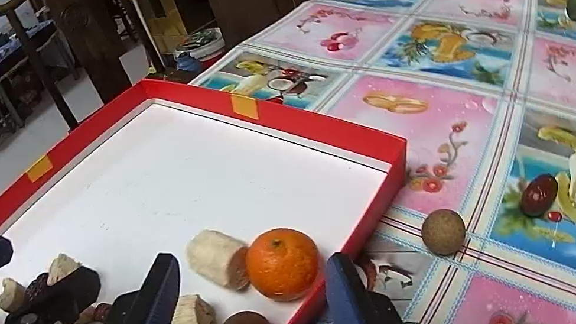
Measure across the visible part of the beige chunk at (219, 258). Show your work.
Real size ≈ 2.4 cm
Edge pixels: (210, 281), (229, 235)
Size in the image = √((229 − 210)² + (281 − 235)²) = 50 px
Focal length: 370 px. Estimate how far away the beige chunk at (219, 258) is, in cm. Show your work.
Distance from the camera = focal length × real size / size in the image = 370 × 2.4 / 50 = 17.8 cm
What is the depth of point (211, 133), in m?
0.28
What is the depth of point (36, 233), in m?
0.25
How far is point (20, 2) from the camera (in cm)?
85.7
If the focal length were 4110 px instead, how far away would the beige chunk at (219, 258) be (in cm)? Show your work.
Distance from the camera = focal length × real size / size in the image = 4110 × 2.4 / 50 = 197.3 cm
